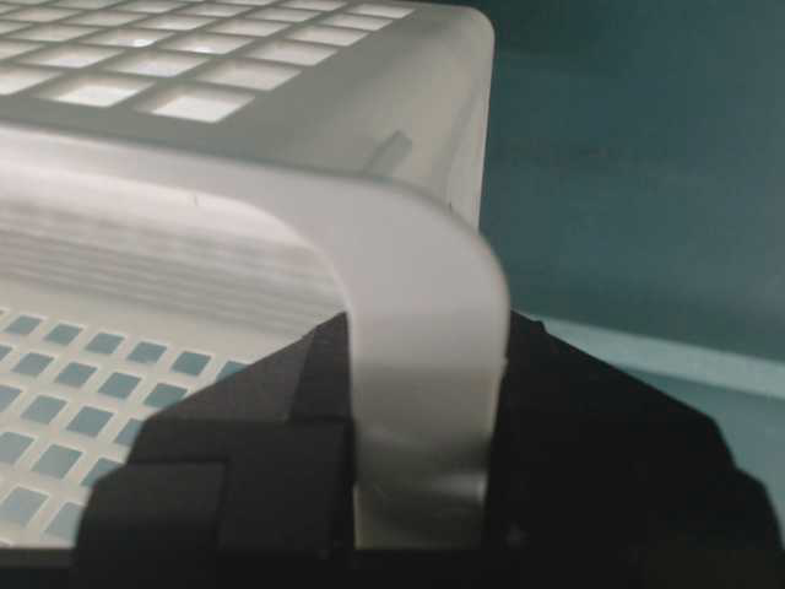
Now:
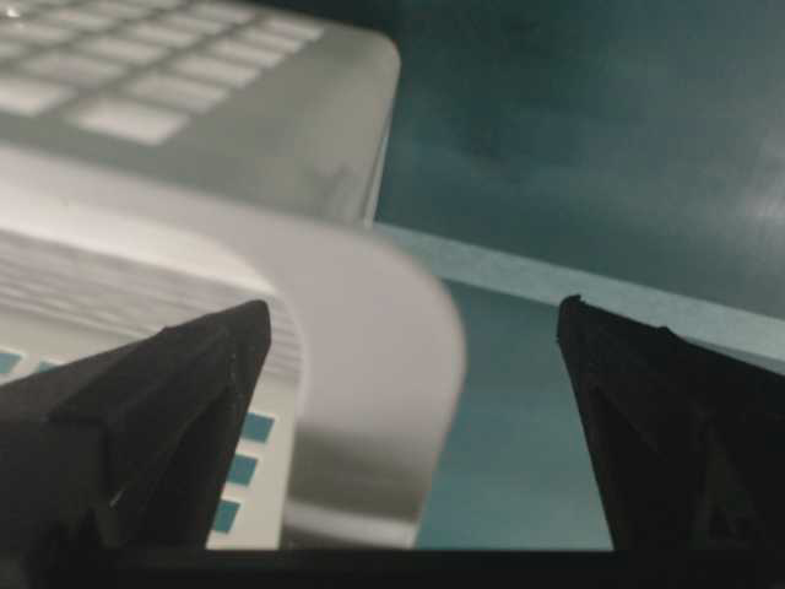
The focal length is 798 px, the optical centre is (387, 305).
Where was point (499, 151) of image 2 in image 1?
[560, 238]
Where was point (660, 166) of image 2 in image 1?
[705, 247]
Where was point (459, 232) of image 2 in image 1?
[531, 304]
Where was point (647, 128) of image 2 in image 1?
[689, 216]
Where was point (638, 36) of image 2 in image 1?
[674, 142]
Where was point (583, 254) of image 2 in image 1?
[642, 321]
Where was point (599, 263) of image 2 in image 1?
[657, 328]
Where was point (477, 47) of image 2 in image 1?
[534, 156]
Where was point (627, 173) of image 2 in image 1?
[675, 253]
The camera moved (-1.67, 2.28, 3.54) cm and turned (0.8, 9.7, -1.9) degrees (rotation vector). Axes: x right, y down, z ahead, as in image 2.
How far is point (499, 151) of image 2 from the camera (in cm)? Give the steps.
Match in image 1: (560, 238)
Lens distortion: small
Corrected for the turn = (560, 238) rotated by (-0.8, -9.7, 1.9) degrees = (424, 254)
Disparity in y = 254 - 151 = 103 px
Pixels from centre = 254 - 305 = -51 px
Depth = (focal length × move down - pixels from centre × move ahead) / disparity = (798 × 2.28 - (-51) × 3.54) / 103 = (1819.44 - (-180.54)) / 103 = 1999.98 / 103 = 19.4 cm
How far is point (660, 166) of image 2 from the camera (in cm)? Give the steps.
Match in image 1: (705, 247)
Lens distortion: small
Corrected for the turn = (705, 247) rotated by (-0.8, -9.7, 1.9) degrees = (558, 269)
Disparity in y = 269 - 166 = 103 px
Pixels from centre = 269 - 305 = -36 px
Depth = (focal length × move down - pixels from centre × move ahead) / disparity = (798 × 2.28 - (-36) × 3.54) / 103 = (1819.44 - (-127.44)) / 103 = 1946.88 / 103 = 18.9 cm
